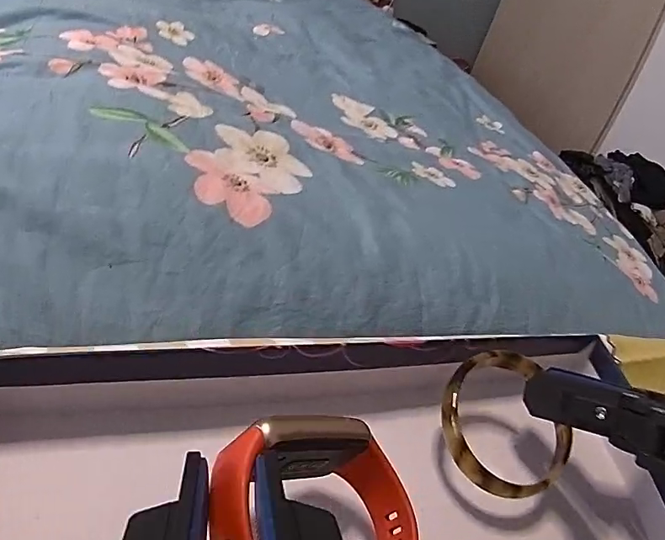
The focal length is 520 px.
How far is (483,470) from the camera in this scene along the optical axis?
183 millimetres

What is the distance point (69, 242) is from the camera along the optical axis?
0.989 ft

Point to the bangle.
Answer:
[460,444]

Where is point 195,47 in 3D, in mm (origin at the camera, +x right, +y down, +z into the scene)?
(-178, -320, 670)

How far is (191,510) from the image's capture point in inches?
3.50

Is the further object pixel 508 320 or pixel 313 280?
pixel 508 320

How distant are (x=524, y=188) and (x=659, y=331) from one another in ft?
0.934

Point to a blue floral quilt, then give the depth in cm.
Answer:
[139, 173], 35.2 cm

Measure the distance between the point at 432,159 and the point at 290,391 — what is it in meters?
0.565

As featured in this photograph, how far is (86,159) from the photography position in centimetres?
34.0

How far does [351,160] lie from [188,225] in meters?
0.261

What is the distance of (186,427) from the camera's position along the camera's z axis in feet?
0.539

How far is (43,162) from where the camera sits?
0.322m

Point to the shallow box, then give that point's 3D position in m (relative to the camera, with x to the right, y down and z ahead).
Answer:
(71, 392), at (-0.080, 0.037, 0.143)

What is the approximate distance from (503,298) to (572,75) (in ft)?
6.247

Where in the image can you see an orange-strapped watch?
(332, 493)

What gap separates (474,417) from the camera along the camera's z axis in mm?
220

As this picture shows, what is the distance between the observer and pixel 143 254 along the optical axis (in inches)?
12.74

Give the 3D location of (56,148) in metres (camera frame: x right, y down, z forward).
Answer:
(-0.197, -0.096, 0.336)

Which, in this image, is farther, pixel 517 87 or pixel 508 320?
pixel 517 87

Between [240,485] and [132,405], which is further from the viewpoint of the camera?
[132,405]
